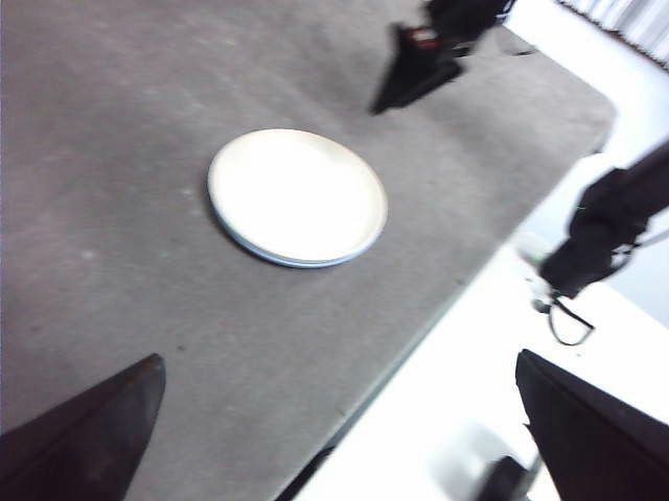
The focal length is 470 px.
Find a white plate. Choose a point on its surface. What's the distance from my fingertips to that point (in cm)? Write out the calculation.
Where the fingertips would meet: pixel (346, 364), depth ≈ 12.3 cm
White plate: pixel (297, 195), depth ≈ 56.9 cm
Ahead = object depth - fingertip depth = 56.9 - 12.3 = 44.6 cm
Right of the fingertips ≈ -5.5 cm
Down from the fingertips ≈ -9.6 cm
Total distance = √(ahead² + right² + down²) = √(44.6² + (-5.5)² + (-9.6)²) = 46.0 cm
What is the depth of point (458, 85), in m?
0.819
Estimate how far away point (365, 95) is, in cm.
73.6
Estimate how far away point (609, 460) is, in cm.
8.5
